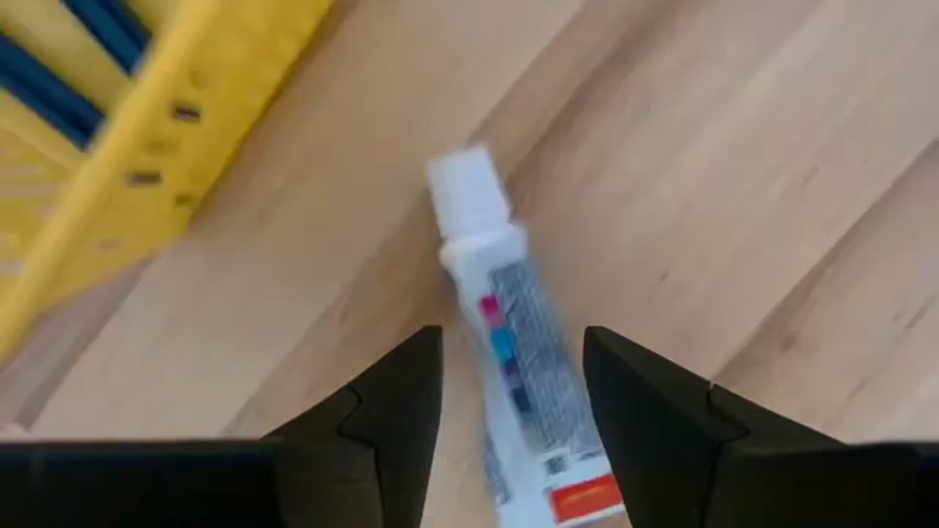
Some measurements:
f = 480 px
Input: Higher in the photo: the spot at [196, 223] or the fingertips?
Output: The spot at [196, 223] is higher in the photo.
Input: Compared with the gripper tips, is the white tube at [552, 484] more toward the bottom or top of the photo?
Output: The white tube at [552, 484] is closer to the bottom edge than the gripper tips.
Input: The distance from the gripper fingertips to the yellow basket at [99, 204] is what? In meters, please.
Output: Estimated at 0.083 m.
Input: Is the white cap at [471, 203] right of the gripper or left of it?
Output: Left.
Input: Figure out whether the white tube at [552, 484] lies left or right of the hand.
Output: I'd say right.
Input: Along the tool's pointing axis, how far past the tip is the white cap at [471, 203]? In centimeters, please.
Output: Close to 0.9 cm.
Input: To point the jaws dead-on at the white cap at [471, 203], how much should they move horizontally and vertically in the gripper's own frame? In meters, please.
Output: You'd move 0.011 m to the left and 0.033 m up.
